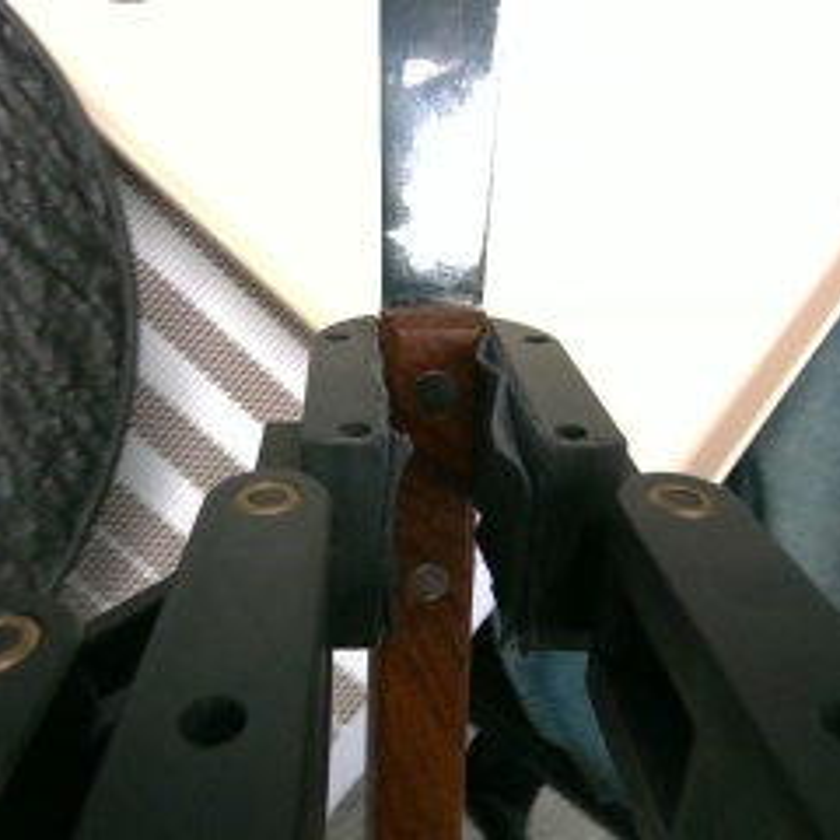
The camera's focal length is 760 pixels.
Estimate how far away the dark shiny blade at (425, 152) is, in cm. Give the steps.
Actual size ≈ 1.4 cm
Edge pixels: (383, 152), (488, 152)
Apparent size = 488 - 383 = 105 px
Distance from the camera = focal length × actual size / apparent size = 760 × 1.4 / 105 = 10.1 cm
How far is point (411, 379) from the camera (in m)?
0.10
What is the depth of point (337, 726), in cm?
19.8
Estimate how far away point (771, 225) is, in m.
0.24
